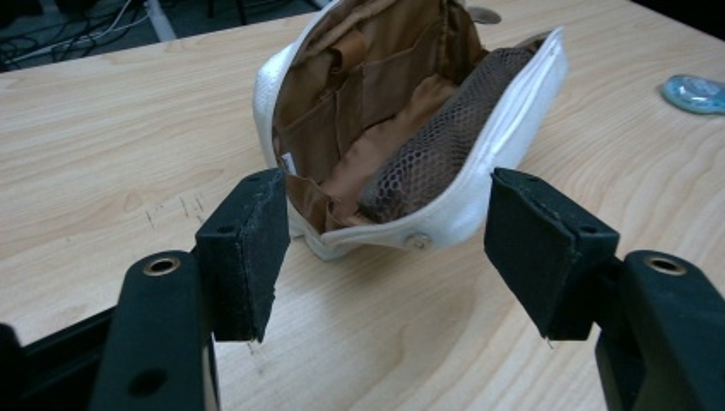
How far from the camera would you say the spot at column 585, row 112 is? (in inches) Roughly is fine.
13 in
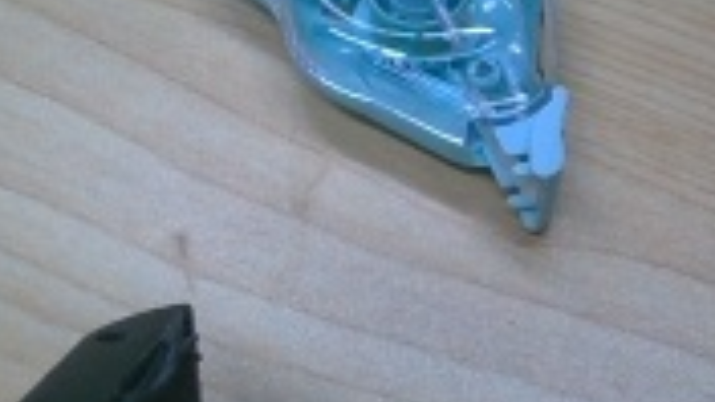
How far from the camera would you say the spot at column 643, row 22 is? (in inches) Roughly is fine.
6 in
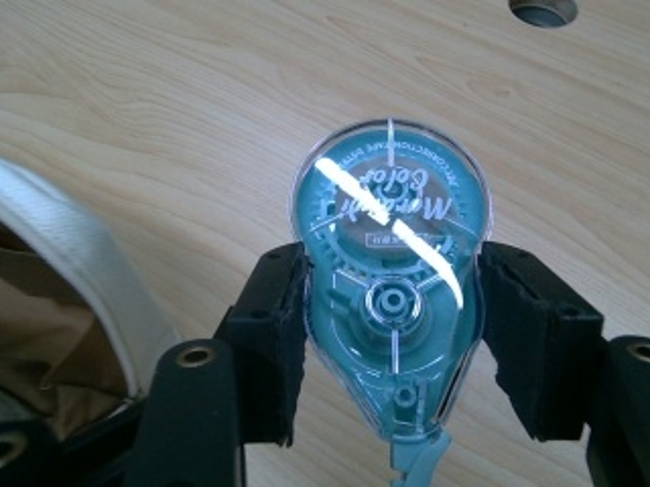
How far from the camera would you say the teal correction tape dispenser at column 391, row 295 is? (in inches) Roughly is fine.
3 in
